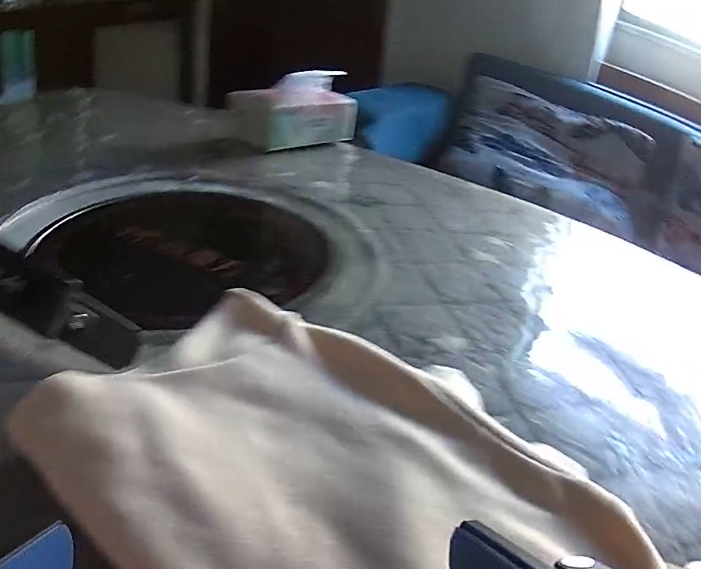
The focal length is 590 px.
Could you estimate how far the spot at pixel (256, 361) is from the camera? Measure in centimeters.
The depth of the spot at pixel (256, 361) is 27.0 centimeters.
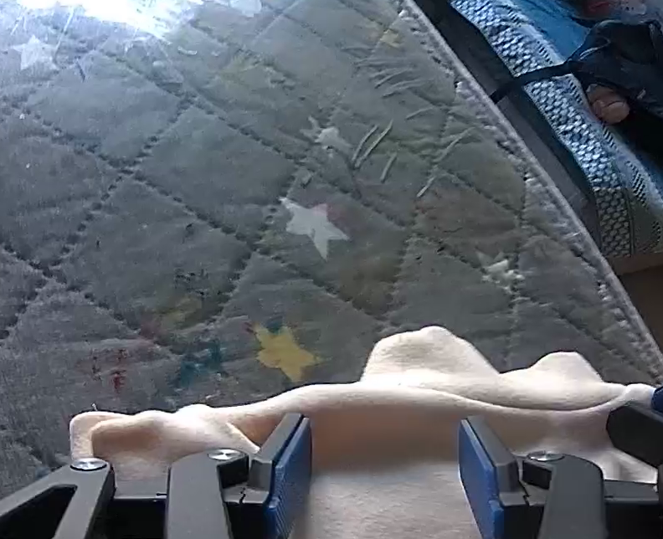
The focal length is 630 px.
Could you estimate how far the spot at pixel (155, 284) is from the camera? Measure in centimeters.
The depth of the spot at pixel (155, 284) is 20.1 centimeters.
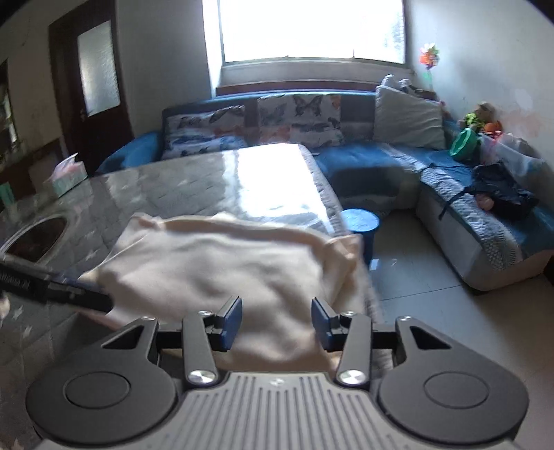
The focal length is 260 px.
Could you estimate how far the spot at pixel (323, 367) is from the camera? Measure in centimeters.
The depth of the spot at pixel (323, 367) is 14.5 centimeters.
